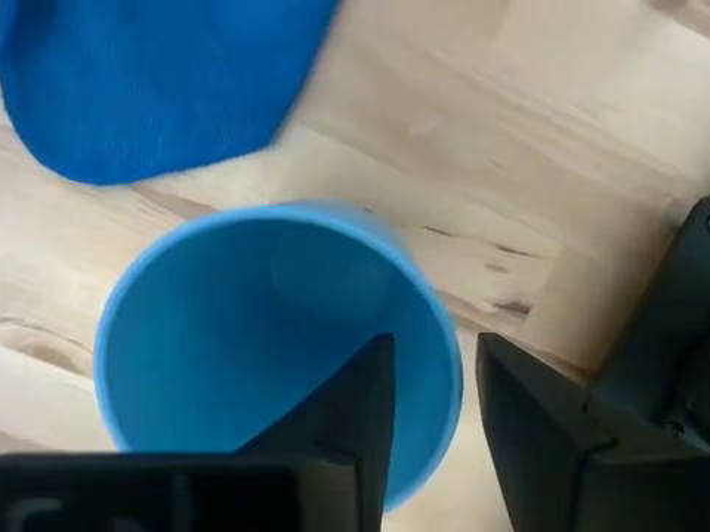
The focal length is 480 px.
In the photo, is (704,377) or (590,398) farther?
(704,377)

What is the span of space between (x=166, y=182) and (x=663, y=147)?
0.651 ft

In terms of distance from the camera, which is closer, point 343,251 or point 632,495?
point 632,495

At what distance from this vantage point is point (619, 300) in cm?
19.6

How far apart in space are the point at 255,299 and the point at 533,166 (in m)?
0.12

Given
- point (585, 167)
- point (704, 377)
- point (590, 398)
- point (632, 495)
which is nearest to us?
point (632, 495)

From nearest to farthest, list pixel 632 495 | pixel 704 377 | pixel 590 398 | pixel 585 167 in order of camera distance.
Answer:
pixel 632 495, pixel 590 398, pixel 704 377, pixel 585 167

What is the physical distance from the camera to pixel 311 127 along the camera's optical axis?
0.19 meters

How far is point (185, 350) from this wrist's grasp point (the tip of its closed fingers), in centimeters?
7.0

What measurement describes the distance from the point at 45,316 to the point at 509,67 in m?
0.21

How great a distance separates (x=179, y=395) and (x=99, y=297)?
4.19 inches

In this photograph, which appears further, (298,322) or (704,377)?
(298,322)

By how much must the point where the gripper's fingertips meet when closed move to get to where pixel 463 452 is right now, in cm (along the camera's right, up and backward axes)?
(2.9, -6.5, -10.4)

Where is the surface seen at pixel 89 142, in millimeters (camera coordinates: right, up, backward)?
(-99, 46, -189)

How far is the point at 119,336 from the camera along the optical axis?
102 mm

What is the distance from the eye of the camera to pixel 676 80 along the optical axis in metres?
0.18

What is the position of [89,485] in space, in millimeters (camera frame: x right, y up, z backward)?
(-20, -17, -38)

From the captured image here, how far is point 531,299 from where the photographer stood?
0.20m

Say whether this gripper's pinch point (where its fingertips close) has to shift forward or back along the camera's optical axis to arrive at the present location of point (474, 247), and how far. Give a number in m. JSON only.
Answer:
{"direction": "forward", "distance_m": 0.086}

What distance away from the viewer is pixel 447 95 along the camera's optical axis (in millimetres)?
182

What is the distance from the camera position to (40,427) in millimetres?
225

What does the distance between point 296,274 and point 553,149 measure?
0.11 meters

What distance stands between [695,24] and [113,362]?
22.2 centimetres

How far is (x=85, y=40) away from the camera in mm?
176

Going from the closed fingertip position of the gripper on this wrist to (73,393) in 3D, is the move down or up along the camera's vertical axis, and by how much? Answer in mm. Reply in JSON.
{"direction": "down", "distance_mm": 37}

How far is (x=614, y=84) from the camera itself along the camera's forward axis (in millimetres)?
178

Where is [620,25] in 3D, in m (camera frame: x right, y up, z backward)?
(0.101, 0.091, -0.173)
